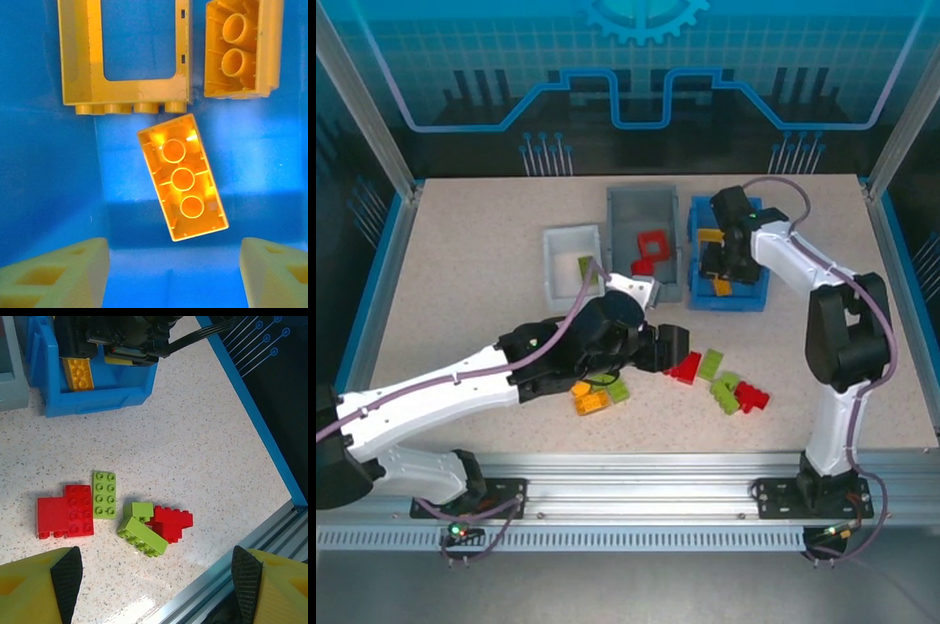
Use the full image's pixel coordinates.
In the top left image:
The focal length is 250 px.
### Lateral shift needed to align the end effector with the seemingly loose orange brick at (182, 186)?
Right: 0.005 m

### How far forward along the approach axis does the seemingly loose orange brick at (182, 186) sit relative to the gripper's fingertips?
0.049 m

